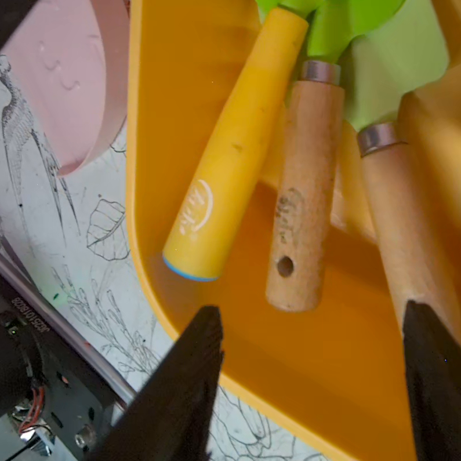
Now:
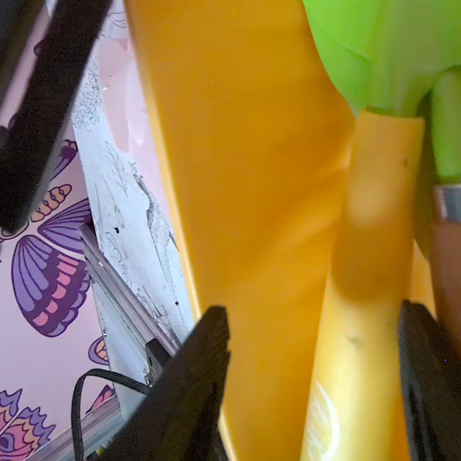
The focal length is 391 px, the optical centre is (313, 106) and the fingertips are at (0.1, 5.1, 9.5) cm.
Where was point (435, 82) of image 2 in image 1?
[320, 4]
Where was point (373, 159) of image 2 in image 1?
[276, 35]
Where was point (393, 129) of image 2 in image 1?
[292, 22]
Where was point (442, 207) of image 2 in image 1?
[305, 72]
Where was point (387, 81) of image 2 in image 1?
out of view
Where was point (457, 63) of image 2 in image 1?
out of view
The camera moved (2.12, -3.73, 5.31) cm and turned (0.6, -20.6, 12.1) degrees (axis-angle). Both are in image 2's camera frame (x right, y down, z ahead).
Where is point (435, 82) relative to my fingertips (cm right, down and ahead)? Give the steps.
Same point in image 1: (320, 4)
Lens distortion: small, but non-square pixels can throw off triangulation
Depth ≈ 8.9 cm
Right of the camera = (x - centre x) × depth / focal length = (435 - 313) × 8.9 / 391 = 2.8 cm
Down from the camera = (y - centre y) × depth / focal length = (82 - 106) × 8.9 / 391 = -0.5 cm
Offset = (right, down, depth) - fingertips = (2.8, -0.5, 8.9) - (0.1, 5.1, 9.5) = (2.7, -5.6, -0.6) cm
Would the fingertips close on that exact spot? no
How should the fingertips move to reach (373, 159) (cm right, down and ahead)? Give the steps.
Same point in image 1: (276, 35)
Lens distortion: small, but non-square pixels can throw off triangulation
Depth ≈ 8.9 cm
Right of the camera = (x - centre x) × depth / focal length = (373 - 313) × 8.9 / 391 = 1.4 cm
Down from the camera = (y - centre y) × depth / focal length = (159 - 106) × 8.9 / 391 = 1.2 cm
Offset = (right, down, depth) - fingertips = (1.4, 1.2, 8.9) - (0.1, 5.1, 9.5) = (1.3, -3.9, -0.6) cm
Would the fingertips close on that exact spot? no
